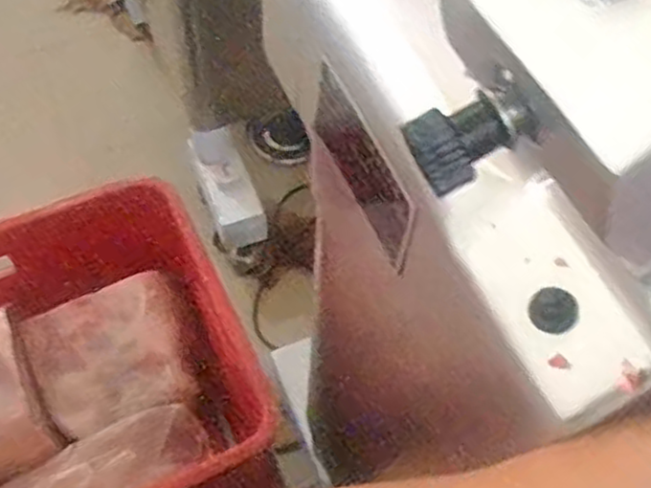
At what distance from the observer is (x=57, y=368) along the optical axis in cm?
86.7

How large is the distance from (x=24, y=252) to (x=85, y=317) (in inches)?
4.11

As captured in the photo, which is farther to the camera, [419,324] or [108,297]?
[108,297]

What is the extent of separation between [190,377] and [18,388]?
0.622ft

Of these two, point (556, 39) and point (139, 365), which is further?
point (139, 365)

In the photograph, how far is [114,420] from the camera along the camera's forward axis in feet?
2.821

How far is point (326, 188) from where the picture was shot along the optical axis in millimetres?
596

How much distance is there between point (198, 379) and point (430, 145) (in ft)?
2.329

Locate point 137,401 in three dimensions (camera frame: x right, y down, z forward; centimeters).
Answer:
(-21.8, 18.2, 85.7)

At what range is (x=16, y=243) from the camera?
0.858 metres

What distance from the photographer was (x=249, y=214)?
1381 millimetres

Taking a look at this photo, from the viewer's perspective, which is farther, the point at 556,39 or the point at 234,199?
the point at 234,199

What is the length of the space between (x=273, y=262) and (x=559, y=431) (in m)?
1.127

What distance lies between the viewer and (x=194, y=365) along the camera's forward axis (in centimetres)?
85.6

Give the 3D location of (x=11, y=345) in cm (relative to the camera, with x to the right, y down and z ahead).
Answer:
(-35.6, 11.6, 83.6)

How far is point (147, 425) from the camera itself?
0.839 metres

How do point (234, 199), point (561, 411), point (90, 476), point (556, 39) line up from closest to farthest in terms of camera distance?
point (556, 39)
point (561, 411)
point (90, 476)
point (234, 199)

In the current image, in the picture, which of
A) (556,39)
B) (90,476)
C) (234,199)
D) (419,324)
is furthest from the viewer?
(234,199)

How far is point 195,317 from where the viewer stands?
86.2 centimetres

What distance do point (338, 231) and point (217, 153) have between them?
0.734m

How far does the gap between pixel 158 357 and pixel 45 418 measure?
0.468 feet

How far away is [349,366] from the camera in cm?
76.6

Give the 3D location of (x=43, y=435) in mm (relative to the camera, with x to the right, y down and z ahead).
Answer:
(-315, 215, 826)
